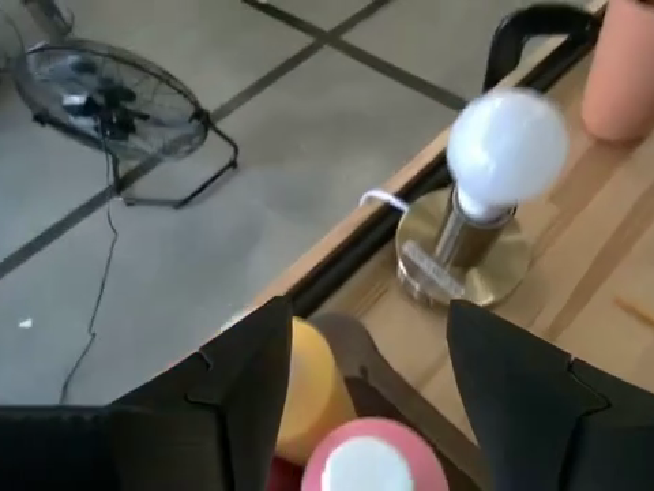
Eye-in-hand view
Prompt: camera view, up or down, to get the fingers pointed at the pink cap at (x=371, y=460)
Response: down

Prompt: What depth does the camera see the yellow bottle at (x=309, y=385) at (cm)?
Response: 16.1

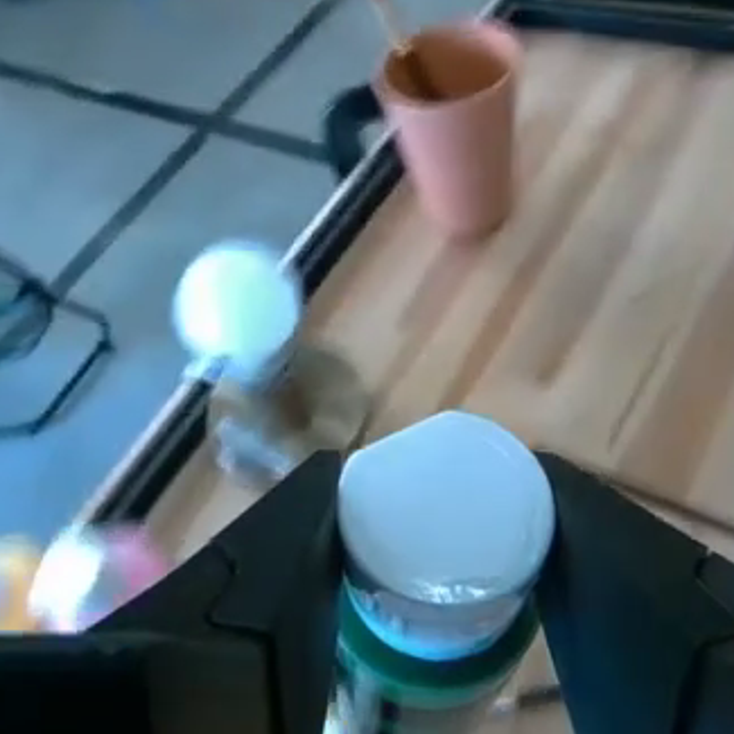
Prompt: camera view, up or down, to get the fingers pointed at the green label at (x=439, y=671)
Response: down

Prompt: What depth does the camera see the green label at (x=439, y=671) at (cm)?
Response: 9.7

